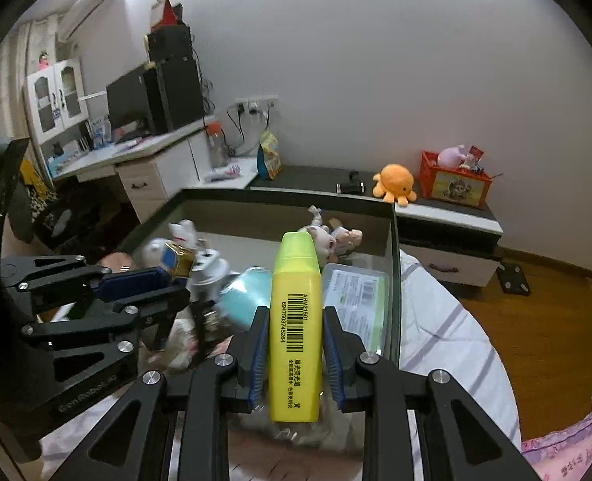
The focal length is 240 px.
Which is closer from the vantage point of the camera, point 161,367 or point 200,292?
point 161,367

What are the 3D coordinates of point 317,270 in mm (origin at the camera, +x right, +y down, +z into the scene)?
(10, 15, 117)

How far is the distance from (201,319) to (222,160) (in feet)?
3.960

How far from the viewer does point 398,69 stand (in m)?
0.808

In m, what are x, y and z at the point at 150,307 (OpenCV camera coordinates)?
(-0.081, 0.036, 0.113)

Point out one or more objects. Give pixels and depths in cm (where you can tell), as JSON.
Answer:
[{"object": "blue box", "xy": [175, 259], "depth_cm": 14.9}, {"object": "desk", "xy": [142, 161], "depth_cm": 83.9}, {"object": "clear packet", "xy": [354, 299]}, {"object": "orange plush octopus", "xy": [395, 183], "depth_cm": 87.9}, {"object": "yellow highlighter", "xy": [297, 318], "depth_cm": 10.2}, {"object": "low cabinet", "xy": [448, 220], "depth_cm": 81.3}]

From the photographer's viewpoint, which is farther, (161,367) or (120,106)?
(120,106)

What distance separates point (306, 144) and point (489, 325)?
1.294 m

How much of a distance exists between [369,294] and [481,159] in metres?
1.244

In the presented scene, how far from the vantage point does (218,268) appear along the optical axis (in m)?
0.186

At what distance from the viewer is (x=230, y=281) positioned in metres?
0.188

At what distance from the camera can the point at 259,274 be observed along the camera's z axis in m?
0.194

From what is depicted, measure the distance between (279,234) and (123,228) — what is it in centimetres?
202.1

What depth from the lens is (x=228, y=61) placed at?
96.0 centimetres

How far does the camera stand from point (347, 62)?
2.810 feet

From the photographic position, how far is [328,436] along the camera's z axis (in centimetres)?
12.0

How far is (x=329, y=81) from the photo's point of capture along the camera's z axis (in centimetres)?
94.0

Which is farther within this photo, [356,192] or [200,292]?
[356,192]
